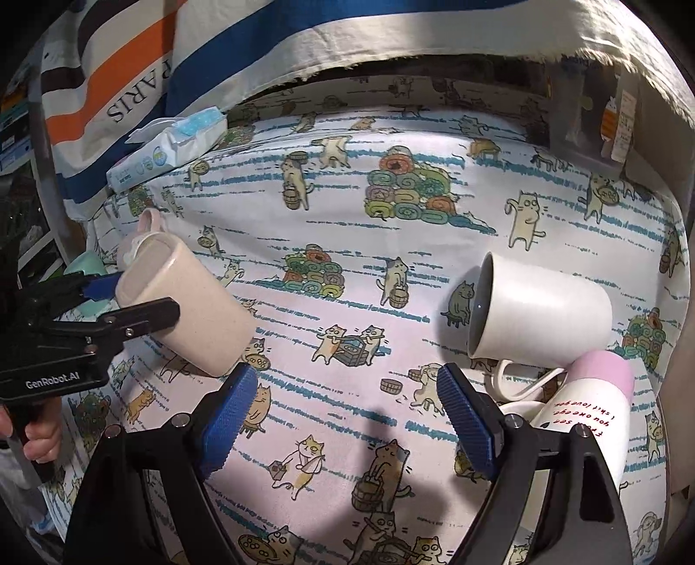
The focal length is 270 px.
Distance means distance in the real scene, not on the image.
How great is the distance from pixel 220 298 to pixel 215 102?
29.8 cm

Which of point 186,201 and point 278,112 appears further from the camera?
point 278,112

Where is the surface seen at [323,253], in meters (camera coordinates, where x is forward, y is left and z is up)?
(0.262, 0.025, 0.039)

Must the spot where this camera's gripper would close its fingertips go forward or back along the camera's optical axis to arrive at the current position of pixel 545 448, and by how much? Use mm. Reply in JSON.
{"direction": "back", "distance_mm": 73}

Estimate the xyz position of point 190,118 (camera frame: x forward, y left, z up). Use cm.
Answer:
(25.0, 20.9, 23.1)

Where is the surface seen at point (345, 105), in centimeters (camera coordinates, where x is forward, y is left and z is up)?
(28.7, 0.3, 24.5)

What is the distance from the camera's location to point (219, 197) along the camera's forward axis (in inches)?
9.96

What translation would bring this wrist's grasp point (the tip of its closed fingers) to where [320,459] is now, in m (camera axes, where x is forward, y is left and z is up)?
(0.018, 0.019, -0.070)

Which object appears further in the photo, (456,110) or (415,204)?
(456,110)

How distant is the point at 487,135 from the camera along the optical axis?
0.195 m

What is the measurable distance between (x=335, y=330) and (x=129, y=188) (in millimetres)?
391

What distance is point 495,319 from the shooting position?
0.492 ft

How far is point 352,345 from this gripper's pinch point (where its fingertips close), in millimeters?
93

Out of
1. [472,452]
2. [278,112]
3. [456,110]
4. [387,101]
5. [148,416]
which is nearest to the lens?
[472,452]

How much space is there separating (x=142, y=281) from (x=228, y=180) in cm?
15.1

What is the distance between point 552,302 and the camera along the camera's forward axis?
5.56 inches

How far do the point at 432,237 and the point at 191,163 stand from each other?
278 millimetres

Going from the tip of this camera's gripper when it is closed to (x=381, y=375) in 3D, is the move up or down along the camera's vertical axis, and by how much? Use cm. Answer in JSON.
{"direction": "down", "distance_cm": 2.6}

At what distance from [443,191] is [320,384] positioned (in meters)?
0.175

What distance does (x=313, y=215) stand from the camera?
236mm

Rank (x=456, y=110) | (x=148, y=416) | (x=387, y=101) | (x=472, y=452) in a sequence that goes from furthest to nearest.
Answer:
1. (x=387, y=101)
2. (x=456, y=110)
3. (x=148, y=416)
4. (x=472, y=452)

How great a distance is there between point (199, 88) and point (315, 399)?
0.395 m

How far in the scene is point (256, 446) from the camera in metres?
0.155

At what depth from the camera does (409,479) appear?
131 millimetres

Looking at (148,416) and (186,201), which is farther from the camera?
(186,201)

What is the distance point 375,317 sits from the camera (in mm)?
244

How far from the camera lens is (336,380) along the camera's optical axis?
0.196 m
